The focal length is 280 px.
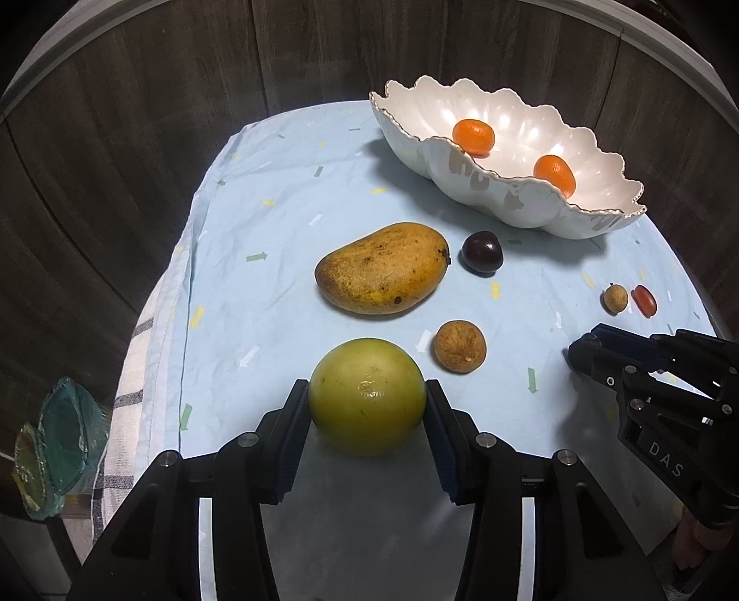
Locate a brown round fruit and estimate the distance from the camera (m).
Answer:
(460, 346), 0.129 m

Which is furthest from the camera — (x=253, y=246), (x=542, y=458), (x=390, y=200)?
(x=390, y=200)

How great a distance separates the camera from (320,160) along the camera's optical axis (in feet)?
0.813

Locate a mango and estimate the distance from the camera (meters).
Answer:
(384, 267), 0.139 meters

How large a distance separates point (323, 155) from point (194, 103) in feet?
0.845

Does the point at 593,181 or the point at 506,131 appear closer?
the point at 593,181

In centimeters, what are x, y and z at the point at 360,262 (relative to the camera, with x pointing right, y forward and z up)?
(-0.3, 14.2, 2.6)

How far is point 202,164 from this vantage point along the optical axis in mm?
359

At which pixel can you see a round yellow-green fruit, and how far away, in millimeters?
(367,395), 89 millimeters

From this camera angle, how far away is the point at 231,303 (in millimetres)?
160

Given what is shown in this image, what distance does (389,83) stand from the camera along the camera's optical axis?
22.9 cm

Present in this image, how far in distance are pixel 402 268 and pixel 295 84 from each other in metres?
0.443

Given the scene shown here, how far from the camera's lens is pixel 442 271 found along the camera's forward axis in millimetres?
148

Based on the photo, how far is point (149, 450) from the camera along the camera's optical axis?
0.110m

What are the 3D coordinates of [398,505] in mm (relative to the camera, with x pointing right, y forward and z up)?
(15, 106, -87)

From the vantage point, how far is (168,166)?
31.9 cm

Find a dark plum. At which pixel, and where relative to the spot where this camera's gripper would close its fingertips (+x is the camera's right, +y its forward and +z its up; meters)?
(481, 252), offset (0.073, 0.035, 0.073)

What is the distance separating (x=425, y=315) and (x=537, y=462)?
10.6 cm

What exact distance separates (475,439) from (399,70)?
2.165 ft

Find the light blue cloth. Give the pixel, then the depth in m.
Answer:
(277,231), 0.193 m

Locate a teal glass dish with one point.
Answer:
(60, 444)

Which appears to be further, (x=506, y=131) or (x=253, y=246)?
(x=506, y=131)

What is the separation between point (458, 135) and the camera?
23.8 cm
